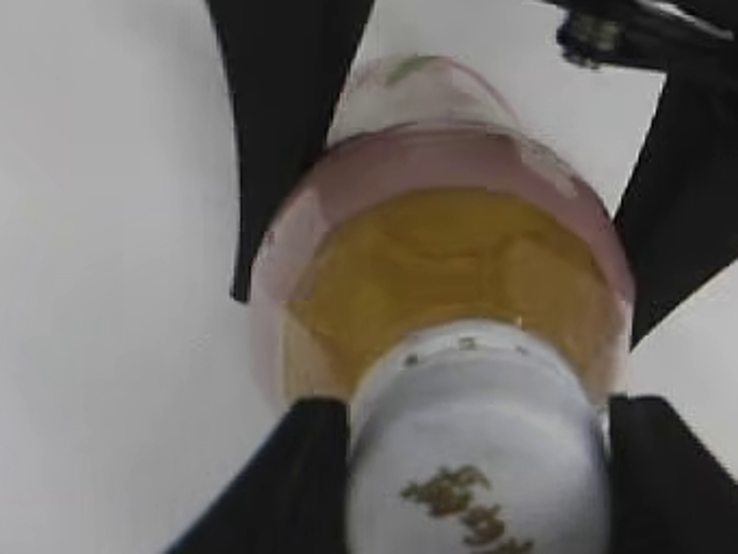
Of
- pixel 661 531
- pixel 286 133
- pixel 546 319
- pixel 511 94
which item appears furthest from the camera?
pixel 511 94

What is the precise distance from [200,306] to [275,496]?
0.227 metres

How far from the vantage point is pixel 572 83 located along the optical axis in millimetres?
366

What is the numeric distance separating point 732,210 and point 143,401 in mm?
187

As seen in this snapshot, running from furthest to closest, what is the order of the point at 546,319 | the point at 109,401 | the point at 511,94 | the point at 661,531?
1. the point at 511,94
2. the point at 109,401
3. the point at 546,319
4. the point at 661,531

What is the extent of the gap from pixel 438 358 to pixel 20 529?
21.8 centimetres

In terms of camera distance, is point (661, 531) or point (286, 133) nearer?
point (661, 531)

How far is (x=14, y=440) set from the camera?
0.989 ft

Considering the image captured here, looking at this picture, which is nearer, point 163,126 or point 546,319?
point 546,319

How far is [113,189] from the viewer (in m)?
0.317

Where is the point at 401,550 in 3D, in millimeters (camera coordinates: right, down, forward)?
(3, 28, 109)

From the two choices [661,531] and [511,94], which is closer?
[661,531]

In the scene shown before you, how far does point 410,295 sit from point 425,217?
1.2 centimetres

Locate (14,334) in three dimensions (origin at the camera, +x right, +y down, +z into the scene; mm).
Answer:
(-96, 15, 304)

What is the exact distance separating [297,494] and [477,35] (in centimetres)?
28.1

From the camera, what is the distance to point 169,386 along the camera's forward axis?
0.315 metres

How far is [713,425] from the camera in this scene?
37.0 cm

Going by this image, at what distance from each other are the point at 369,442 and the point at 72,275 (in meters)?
0.218

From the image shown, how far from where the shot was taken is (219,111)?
1.078 ft

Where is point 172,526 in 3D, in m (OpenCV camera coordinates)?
(-0.055, 0.071, 0.311)

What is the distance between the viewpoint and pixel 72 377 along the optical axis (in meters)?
0.308

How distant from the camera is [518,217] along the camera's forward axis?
14.9cm

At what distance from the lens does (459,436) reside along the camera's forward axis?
0.346ft
